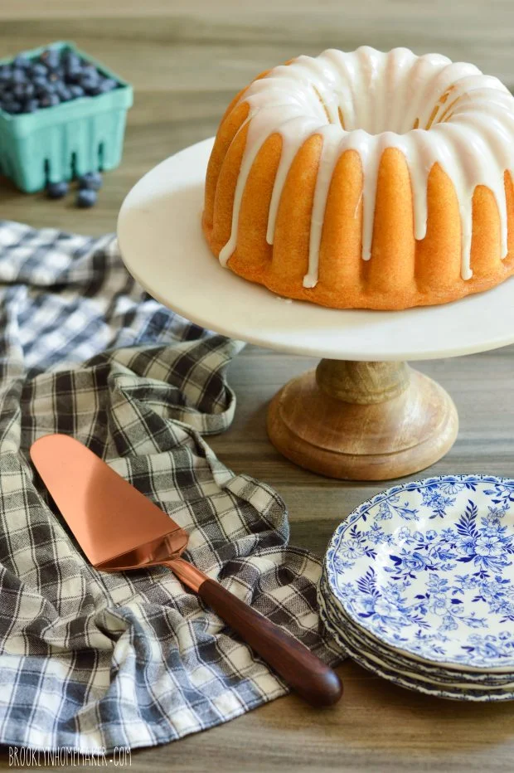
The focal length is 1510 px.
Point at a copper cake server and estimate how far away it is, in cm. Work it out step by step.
Pixel: (162, 544)
Endpoints: (32, 447), (338, 698)
Apparent size = sqrt((338 - 32)^2 + (698 - 447)^2) = 396 px
Actual size: about 23.5 cm
Distance from the camera = focal length * actual size / apparent size = 1510 * 23.5 / 396 = 89.6 cm
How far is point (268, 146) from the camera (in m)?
0.888
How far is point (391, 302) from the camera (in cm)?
88.2
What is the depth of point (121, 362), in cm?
103.4
